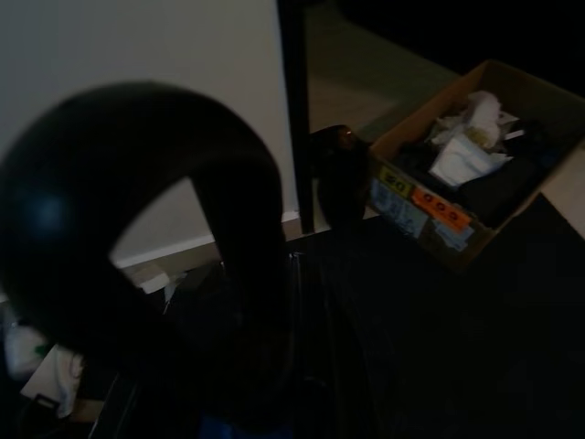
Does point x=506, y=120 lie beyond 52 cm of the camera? yes
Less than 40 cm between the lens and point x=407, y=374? no
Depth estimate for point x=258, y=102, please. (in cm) It's roughly 54.8 cm from the lens.
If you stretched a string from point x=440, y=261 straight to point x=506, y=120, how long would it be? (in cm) I get 36.7 cm.
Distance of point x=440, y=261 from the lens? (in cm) The camera is 76.0 cm from point x=440, y=261.
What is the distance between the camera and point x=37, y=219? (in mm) It's about 38 mm away.
